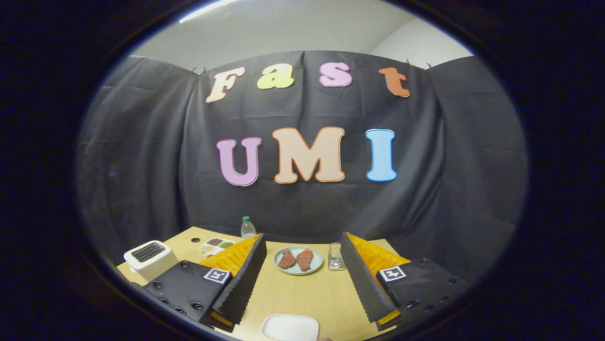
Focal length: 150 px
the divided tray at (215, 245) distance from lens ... 0.572 meters
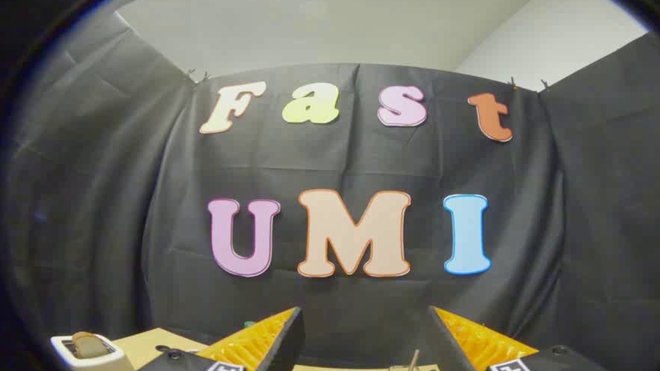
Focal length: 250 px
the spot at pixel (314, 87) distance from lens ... 0.940 meters
